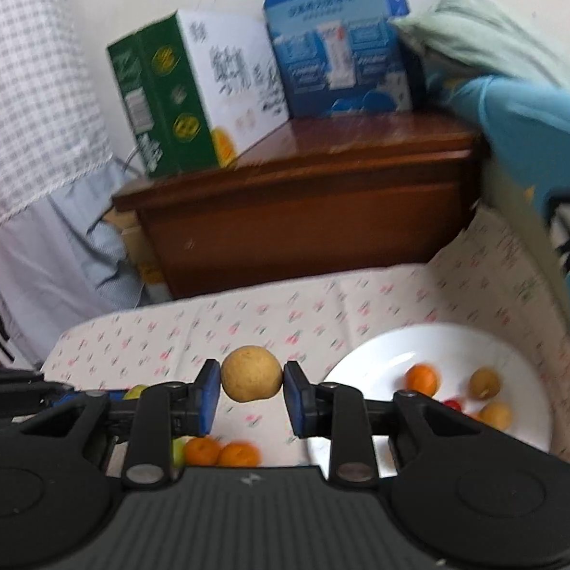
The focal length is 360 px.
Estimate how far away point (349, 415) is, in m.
0.08
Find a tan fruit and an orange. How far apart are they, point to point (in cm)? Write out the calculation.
Tan fruit: pixel (250, 368), depth ≈ 13.8 cm
Orange: pixel (239, 452), depth ≈ 25.6 cm
Difference in the image plane ≈ 9.8 cm
Depth difference = 25.6 - 13.8 = 11.8 cm
Straight-line distance = √(difference in the image plane² + depth difference²) = √(9.8² + 11.8²) = 15.3 cm
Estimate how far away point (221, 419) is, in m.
0.32
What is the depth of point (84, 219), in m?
0.64
